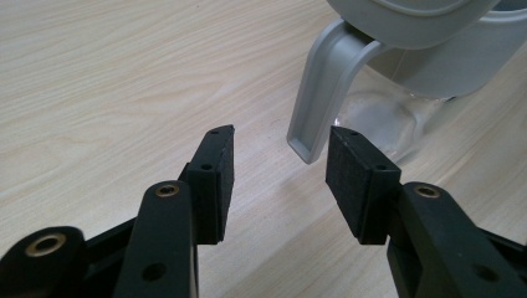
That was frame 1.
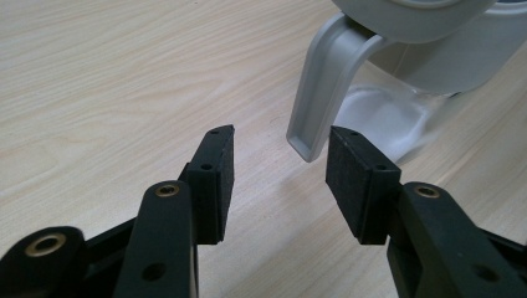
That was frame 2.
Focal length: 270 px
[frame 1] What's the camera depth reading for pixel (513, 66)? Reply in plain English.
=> Roughly 25.4 centimeters.
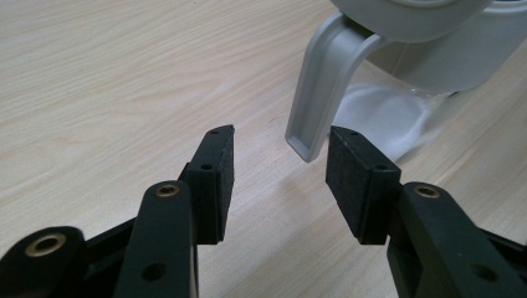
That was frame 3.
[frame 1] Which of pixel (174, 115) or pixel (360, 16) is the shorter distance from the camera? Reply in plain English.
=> Pixel (360, 16), I think.
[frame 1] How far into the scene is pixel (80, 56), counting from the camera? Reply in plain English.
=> Maybe 23.7 centimeters.
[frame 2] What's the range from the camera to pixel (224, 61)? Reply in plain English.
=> About 23.5 centimeters.
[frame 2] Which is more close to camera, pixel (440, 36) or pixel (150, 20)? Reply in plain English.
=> Closer: pixel (440, 36)
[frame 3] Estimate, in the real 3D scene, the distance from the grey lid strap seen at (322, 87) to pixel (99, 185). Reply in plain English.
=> Estimated: 14.0 centimeters.
